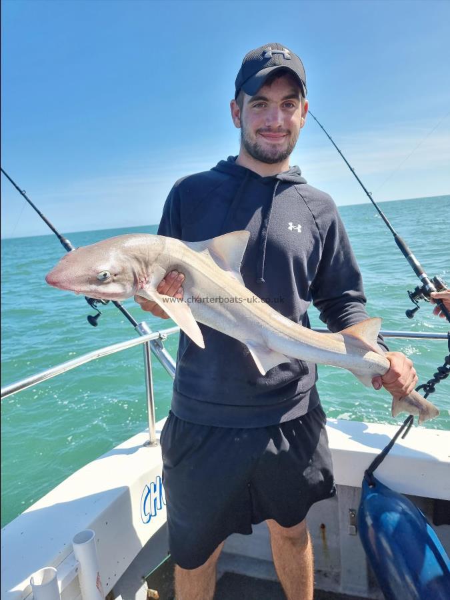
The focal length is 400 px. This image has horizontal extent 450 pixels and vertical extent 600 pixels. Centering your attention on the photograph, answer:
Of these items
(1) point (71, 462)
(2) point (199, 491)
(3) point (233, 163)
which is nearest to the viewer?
(2) point (199, 491)

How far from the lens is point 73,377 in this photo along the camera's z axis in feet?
34.3

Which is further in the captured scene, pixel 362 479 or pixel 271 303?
pixel 362 479

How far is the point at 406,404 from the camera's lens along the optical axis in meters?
2.17

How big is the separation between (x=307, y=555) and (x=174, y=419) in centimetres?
118

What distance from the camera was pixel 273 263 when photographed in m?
2.20

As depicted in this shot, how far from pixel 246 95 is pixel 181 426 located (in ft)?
6.30

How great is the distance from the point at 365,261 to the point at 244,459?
42.3ft

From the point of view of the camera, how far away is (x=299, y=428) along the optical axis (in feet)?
7.30

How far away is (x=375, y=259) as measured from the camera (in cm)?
1416

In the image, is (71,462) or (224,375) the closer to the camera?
(224,375)

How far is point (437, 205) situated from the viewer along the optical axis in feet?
12.8

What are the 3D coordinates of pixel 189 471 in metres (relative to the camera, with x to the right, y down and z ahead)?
(-0.18, 0.89, 2.09)

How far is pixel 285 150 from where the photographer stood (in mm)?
2324

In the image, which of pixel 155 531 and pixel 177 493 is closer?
pixel 177 493

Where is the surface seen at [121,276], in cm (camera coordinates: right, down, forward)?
(-44, -10, 171)

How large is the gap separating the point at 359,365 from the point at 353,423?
129 centimetres

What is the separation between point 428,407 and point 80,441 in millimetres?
6903

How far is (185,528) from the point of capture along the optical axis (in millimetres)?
2104

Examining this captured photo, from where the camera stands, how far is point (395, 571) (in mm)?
2121

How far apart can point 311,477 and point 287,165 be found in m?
1.82

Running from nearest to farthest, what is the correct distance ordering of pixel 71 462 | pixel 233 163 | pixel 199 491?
1. pixel 199 491
2. pixel 233 163
3. pixel 71 462

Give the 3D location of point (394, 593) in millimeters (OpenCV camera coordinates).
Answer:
(886, 1536, 2100)
